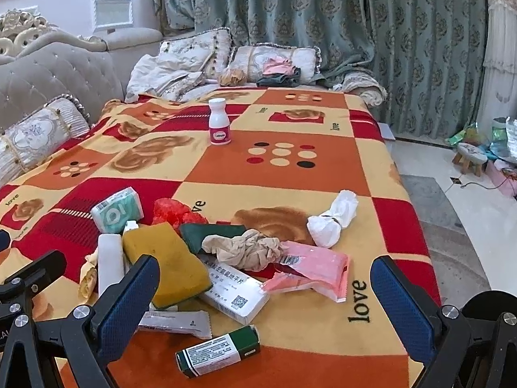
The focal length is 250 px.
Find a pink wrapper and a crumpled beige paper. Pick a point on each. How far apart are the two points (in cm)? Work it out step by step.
Pink wrapper: pixel (316, 264), depth ≈ 26.2 cm
Crumpled beige paper: pixel (249, 248), depth ≈ 26.4 cm
Offset across the image ≈ 7.6 cm
Depth offset = 26.4 - 26.2 = 0.2 cm
Total distance = √(offset across the image² + depth offset²) = √(7.6² + 0.2²) = 7.6 cm
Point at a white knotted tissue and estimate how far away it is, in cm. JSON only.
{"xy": [332, 219], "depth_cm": 31.7}
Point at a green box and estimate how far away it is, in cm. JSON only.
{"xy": [219, 349], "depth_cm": 18.2}
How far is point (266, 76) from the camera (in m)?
1.388
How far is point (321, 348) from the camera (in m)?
0.199
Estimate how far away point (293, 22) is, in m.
1.590
